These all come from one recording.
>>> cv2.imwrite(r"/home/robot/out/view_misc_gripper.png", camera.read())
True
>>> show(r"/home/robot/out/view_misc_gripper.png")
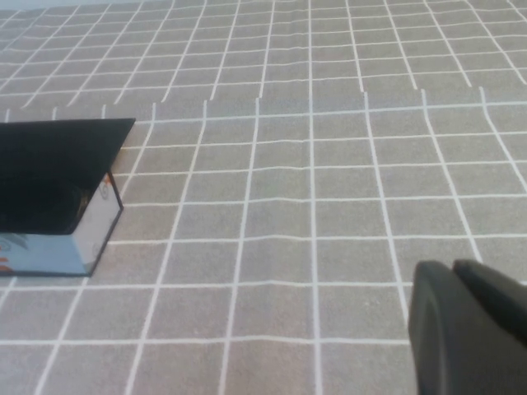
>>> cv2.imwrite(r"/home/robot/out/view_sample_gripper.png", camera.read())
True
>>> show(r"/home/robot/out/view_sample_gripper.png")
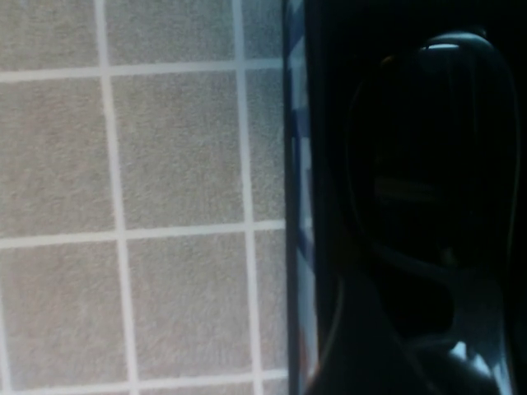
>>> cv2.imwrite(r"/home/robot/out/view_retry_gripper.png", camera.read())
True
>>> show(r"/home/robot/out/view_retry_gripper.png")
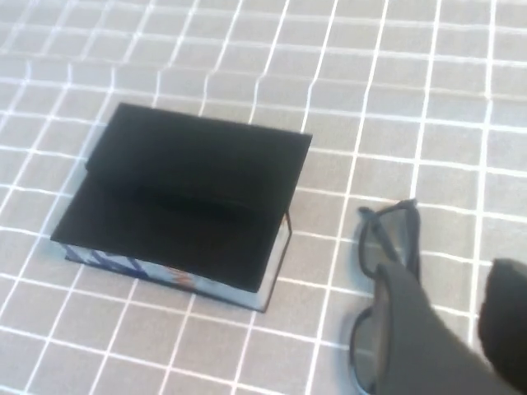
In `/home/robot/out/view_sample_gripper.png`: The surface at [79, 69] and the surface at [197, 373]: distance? 100 millimeters
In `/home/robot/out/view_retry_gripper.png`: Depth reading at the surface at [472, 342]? 321 millimeters
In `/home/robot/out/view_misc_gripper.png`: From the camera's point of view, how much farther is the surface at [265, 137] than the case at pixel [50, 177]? 83 millimeters
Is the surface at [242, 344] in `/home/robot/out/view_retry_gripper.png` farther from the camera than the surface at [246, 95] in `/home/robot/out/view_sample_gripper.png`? yes
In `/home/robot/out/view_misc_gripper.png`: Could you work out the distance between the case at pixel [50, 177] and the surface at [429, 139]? 285 millimeters
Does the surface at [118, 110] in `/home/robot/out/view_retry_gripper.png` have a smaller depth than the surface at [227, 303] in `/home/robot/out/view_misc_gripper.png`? no
